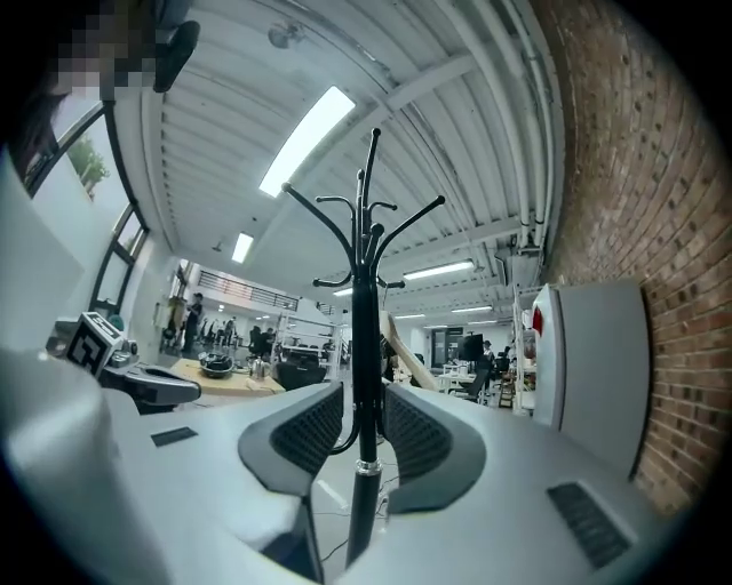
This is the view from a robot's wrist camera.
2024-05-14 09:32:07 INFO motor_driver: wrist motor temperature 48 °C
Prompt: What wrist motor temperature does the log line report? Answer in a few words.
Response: 48 °C

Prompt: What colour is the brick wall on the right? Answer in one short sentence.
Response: The brick wall is reddish-brown.

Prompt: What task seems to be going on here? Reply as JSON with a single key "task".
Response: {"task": "moving the gripper up to a coat stand, perhaps to grasp it or hang something on it"}

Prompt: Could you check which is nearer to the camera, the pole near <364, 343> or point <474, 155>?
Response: pole near <364, 343>

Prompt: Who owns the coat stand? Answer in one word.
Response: Unknown

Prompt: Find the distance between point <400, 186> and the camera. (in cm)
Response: 174

